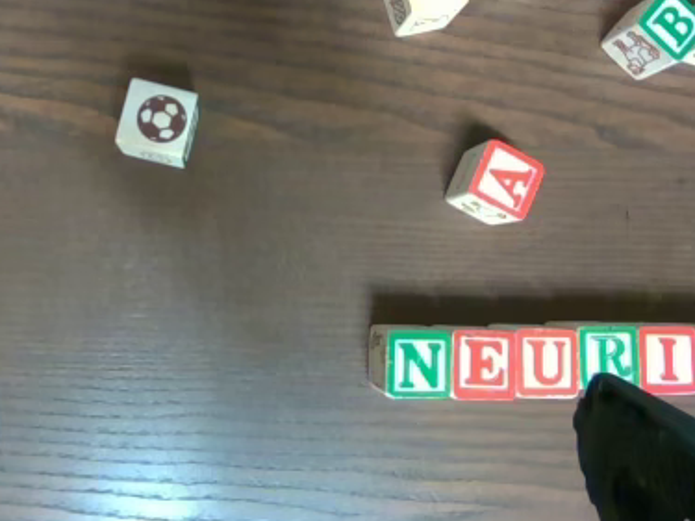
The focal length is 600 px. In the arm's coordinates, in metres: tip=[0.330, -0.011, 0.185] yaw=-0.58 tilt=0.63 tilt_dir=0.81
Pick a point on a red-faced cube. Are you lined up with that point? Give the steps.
Red-faced cube: at (492, 190)
Going straight down, the gripper lands at: (223, 334)
Error right in the image ≈ 0.120 m
Error up in the image ≈ 0.067 m
Image right, in the arm's axes = (cos(yaw), sin(yaw)) = (cos(-0.58), sin(-0.58)) = (0.836, -0.548)
Image up, in the arm's axes = (-sin(yaw), cos(yaw)) = (0.548, 0.836)
Move = error right × image right + error up × image up = 0.120 × (0.836, -0.548) + 0.067 × (0.548, 0.836) = (0.137, -0.010) m
Goal = tip + move = (0.330, -0.011) + (0.137, -0.010) = (0.467, -0.021) m
Distance to move = √(0.137² + (-0.010)²) = 0.137 m
Lined up (within 0.02 m)? 0.137 ≥ 0.02, so no
